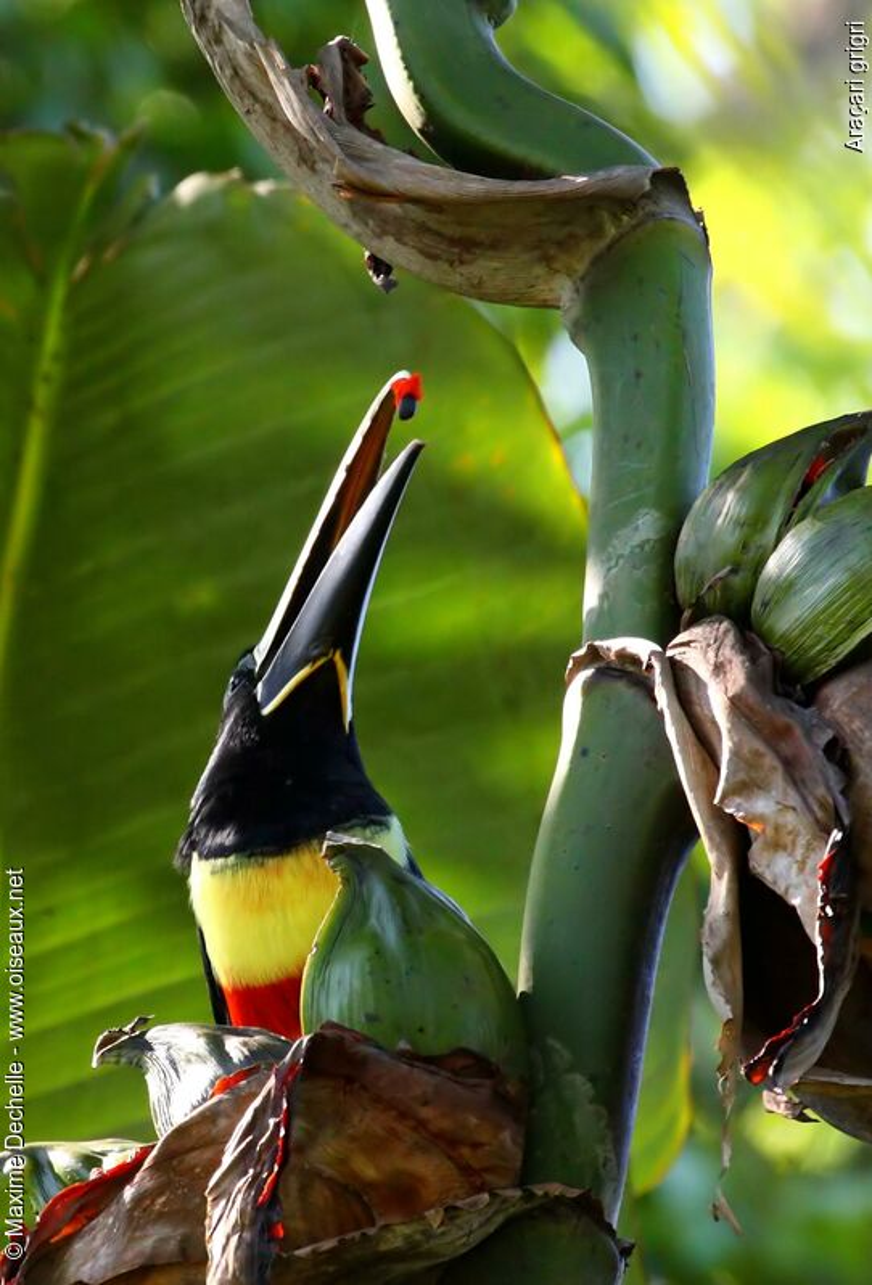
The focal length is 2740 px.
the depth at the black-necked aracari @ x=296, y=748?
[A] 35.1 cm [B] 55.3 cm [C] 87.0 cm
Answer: C
